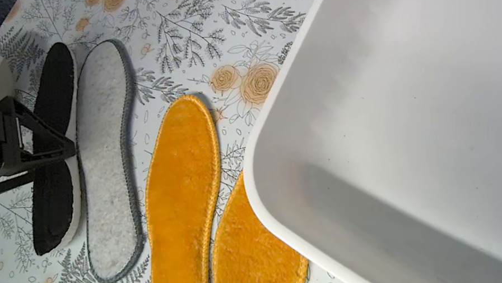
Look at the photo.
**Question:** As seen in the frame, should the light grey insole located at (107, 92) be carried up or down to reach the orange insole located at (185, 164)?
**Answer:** down

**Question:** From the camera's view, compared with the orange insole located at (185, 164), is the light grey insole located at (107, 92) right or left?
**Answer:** left

